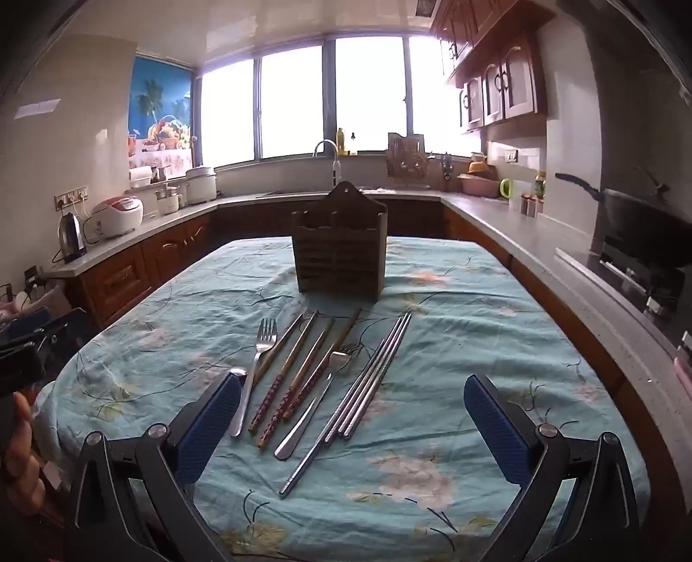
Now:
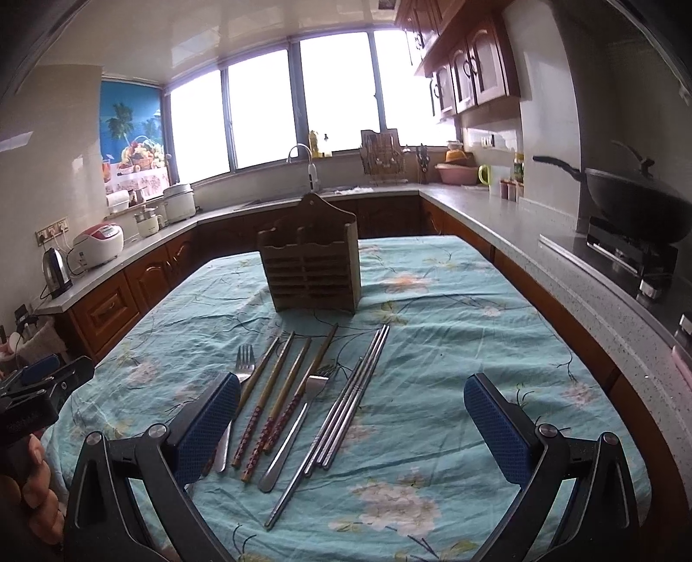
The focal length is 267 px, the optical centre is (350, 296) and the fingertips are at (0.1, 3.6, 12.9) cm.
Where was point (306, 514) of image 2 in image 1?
[324, 483]
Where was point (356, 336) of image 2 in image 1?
[378, 320]
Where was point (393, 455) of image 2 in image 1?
[413, 431]
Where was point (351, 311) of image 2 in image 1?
[374, 298]
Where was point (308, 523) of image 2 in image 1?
[325, 492]
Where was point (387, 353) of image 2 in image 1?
[408, 338]
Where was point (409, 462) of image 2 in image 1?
[428, 438]
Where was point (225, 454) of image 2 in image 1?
[242, 419]
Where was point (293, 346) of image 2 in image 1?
[317, 324]
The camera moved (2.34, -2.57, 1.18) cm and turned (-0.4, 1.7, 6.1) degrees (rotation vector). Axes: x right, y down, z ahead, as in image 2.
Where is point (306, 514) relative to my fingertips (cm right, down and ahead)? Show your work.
Same point in image 1: (324, 483)
Lens distortion: too large to triangulate
Depth by eye ≈ 14.6 cm
Right of the camera ≈ -3.3 cm
Down from the camera ≈ 16.1 cm
Offset = (right, down, depth) − fingertips = (-3.3, 16.1, 14.6) − (0.1, 3.6, 12.9) = (-3.4, 12.5, 1.7) cm
Between the fingers? no
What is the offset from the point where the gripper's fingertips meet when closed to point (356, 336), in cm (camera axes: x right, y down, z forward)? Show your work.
Same point in image 1: (378, 320)
Lens distortion: small
Corrected for the turn = (378, 320) rotated by (0.4, -1.7, -6.1) degrees = (372, 315)
Disparity in y = 315 − 336 = -21 px
Pixels from centre = 315 − 296 = 19 px
Depth = (focal length × move down − pixels from centre × move ahead) ÷ disparity = (267 × (-2.57) − 19 × 1.18) ÷ (-21) = (-686.19 − 22.42) ÷ (-21) = -708.61 ÷ (-21) = 33.7 cm
Right of the camera = (x − centre x) × depth ÷ focal length = (356 − 350) × 33.7 ÷ 267 = 0.8 cm
Down from the camera = (y − centre y) × depth ÷ focal length = (336 − 296) × 33.7 ÷ 267 = 5.0 cm
Offset = (right, down, depth) − fingertips = (0.8, 5.0, 33.7) − (0.1, 3.6, 12.9) = (0.7, 1.4, 20.8) cm
Between the fingers? no
